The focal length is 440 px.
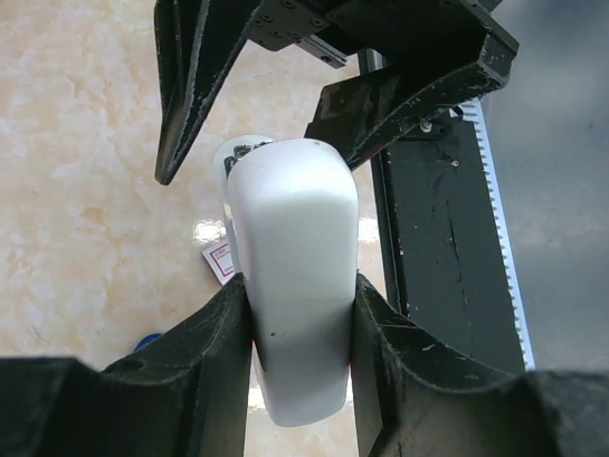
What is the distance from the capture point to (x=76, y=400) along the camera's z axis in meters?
0.040

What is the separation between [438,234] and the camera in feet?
1.513

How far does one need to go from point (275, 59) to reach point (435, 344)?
46.1 cm

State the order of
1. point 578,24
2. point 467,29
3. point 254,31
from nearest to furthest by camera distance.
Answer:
point 467,29
point 254,31
point 578,24

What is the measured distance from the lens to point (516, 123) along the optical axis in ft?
1.745

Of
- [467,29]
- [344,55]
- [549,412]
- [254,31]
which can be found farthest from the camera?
[344,55]

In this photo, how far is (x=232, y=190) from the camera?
98 mm

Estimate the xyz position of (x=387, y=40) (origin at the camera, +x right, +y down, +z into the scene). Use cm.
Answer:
(3.4, -7.7, 17.9)

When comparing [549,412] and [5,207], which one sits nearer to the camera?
[549,412]

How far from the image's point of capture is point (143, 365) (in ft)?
0.237

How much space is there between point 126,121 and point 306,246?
0.392 m

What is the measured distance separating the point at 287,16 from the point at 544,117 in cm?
47.8

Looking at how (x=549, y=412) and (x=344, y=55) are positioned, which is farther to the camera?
(x=344, y=55)

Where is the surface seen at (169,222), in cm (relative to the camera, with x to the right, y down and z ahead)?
(-12.8, -0.5, 41.0)

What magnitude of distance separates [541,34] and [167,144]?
23.82 inches

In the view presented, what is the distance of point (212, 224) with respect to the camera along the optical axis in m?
0.418

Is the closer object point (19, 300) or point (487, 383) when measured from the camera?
point (487, 383)

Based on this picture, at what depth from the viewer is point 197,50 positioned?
5.80 inches

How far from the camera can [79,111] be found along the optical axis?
425mm

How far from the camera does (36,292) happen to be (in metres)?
0.368

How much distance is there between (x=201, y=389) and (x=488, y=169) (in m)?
0.495

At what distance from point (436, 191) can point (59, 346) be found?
15.46 inches

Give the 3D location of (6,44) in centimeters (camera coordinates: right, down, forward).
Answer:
(-30.0, -18.5, 42.9)
